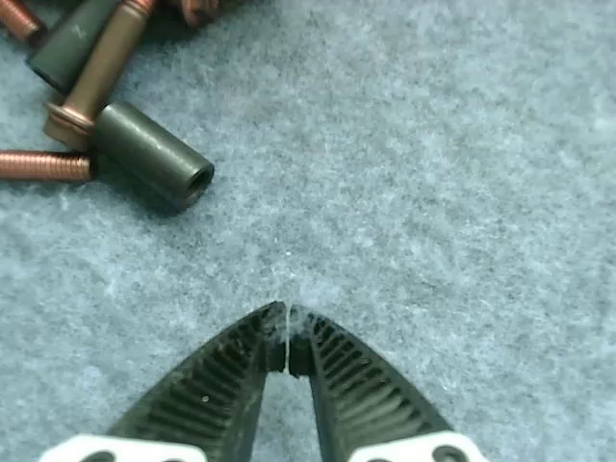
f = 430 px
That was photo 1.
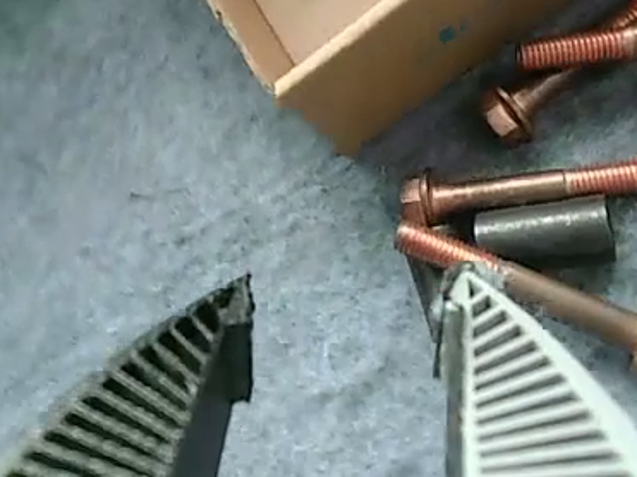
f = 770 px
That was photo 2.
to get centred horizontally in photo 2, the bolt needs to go left.
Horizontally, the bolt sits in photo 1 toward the left.
